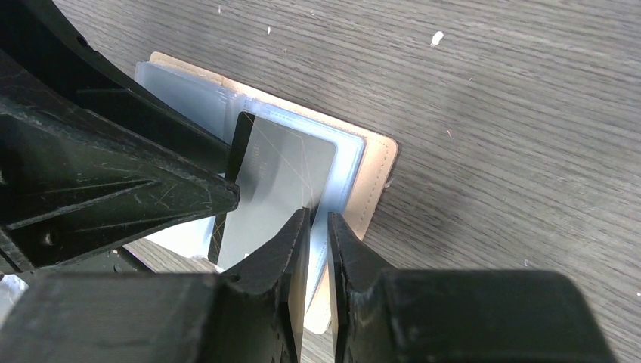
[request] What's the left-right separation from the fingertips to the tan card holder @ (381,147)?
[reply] Roughly 1 inch right for the tan card holder @ (381,147).
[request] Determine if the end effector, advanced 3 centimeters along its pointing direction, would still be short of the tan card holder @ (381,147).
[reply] No
